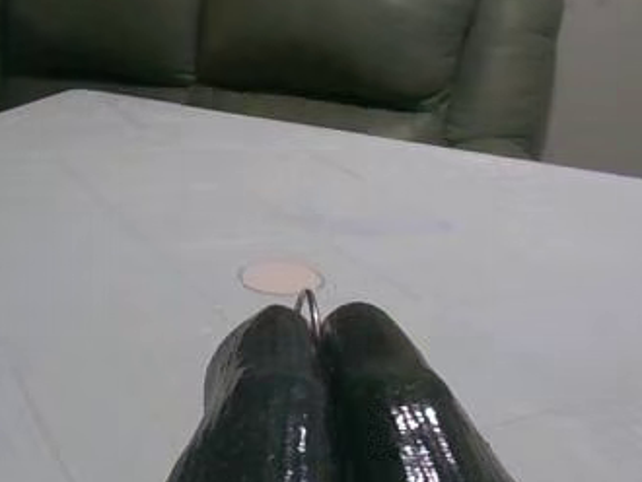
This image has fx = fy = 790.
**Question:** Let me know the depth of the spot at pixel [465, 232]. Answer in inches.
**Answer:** 22.0 inches.

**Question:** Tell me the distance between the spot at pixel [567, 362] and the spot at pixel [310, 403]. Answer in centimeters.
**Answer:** 34.0 centimeters.

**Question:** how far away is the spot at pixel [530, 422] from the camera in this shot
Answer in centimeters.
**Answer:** 33.2 centimeters.

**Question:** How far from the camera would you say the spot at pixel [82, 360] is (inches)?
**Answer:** 13.3 inches.

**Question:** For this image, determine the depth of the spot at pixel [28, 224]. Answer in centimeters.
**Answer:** 48.7 centimeters.

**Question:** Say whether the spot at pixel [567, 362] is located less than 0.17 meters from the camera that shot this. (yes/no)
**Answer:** No.

